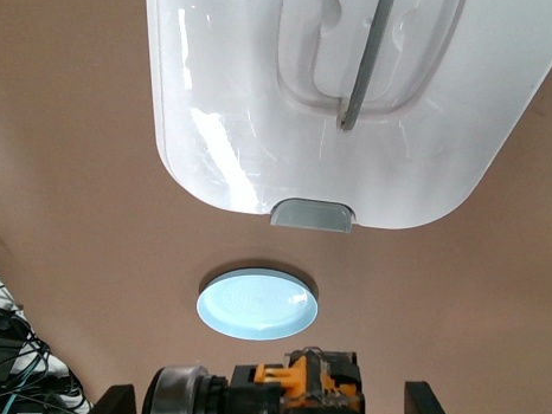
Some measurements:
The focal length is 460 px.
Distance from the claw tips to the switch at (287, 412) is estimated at 3 centimeters.
